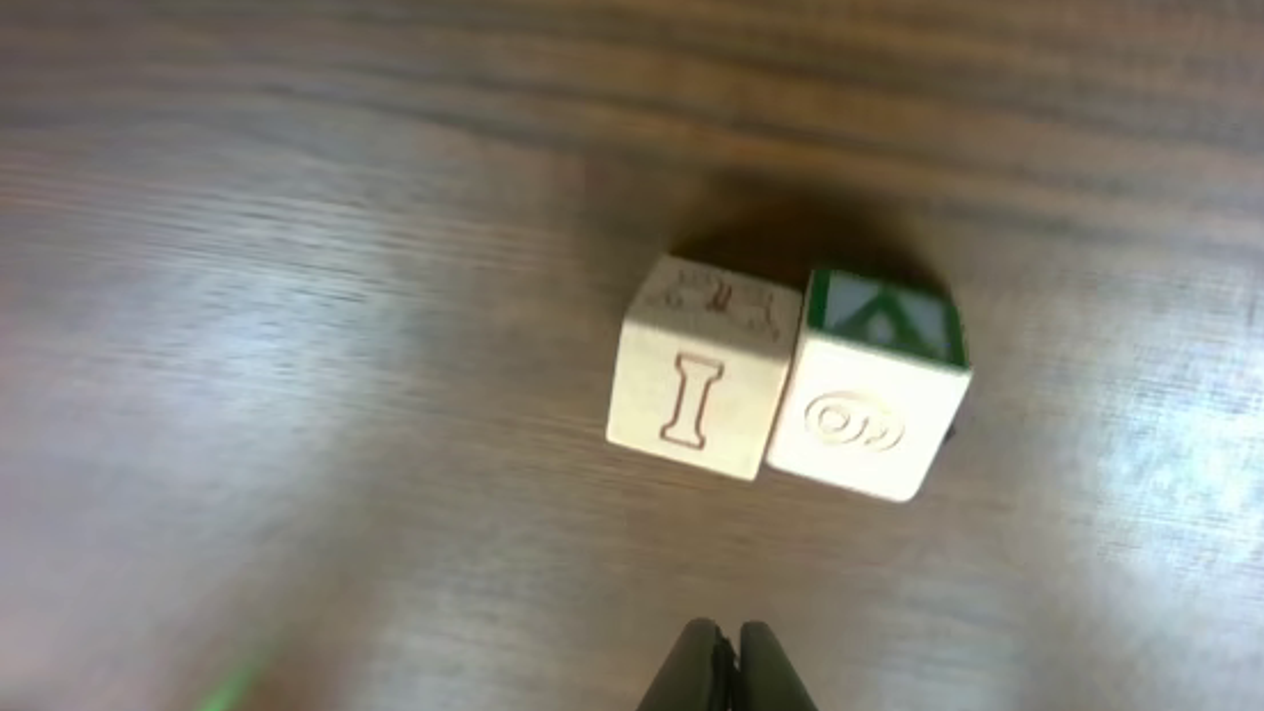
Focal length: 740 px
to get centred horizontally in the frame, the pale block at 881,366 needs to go left.
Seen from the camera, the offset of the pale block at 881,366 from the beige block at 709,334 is 1.2 in right, 0.2 in down and 0.2 in back.
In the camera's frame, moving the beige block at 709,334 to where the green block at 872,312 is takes 1.2 in right, 0.2 in up and 0.2 in forward.
